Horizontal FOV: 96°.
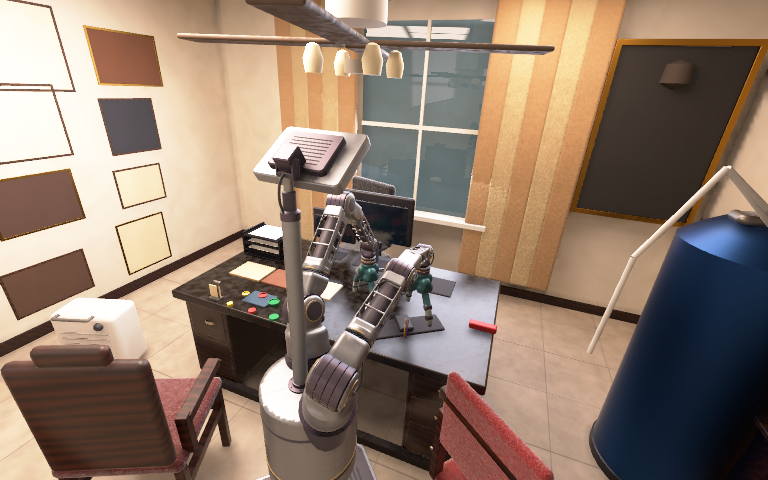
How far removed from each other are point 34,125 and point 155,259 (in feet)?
5.240

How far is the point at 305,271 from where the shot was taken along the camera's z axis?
53.01 inches

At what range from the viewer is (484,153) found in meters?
3.223

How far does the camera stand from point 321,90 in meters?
3.576

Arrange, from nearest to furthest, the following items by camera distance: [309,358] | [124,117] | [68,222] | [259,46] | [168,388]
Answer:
[309,358] < [168,388] < [68,222] < [124,117] < [259,46]

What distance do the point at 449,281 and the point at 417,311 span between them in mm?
454

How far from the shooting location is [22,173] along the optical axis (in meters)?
2.635

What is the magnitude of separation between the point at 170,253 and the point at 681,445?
15.136 feet

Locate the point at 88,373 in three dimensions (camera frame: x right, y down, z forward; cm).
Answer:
(-107.0, 48.3, 124.6)

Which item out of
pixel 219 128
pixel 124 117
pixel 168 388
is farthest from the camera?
pixel 219 128

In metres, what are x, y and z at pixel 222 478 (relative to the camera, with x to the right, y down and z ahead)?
(-0.916, 1.353, 1.953)

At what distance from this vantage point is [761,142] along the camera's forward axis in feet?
7.988

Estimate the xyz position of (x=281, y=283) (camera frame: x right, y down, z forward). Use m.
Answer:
(-0.710, 0.301, 2.383)

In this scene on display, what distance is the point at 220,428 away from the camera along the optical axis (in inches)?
80.75

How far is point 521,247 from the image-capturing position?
3.417 metres

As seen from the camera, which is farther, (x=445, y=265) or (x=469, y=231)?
(x=445, y=265)

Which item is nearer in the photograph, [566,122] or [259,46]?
[566,122]

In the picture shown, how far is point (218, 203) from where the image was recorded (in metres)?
4.487

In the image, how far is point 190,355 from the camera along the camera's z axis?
2.808m

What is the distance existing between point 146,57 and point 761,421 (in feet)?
16.607

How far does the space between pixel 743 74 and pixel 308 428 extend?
359.4 cm

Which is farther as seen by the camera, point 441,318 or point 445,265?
point 445,265

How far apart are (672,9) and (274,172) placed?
10.949 ft
